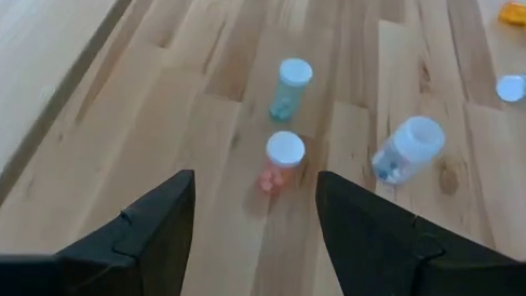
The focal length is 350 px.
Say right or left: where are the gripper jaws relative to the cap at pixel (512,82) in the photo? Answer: left
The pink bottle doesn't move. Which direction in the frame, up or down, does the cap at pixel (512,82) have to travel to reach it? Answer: down
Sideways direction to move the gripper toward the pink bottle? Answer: right
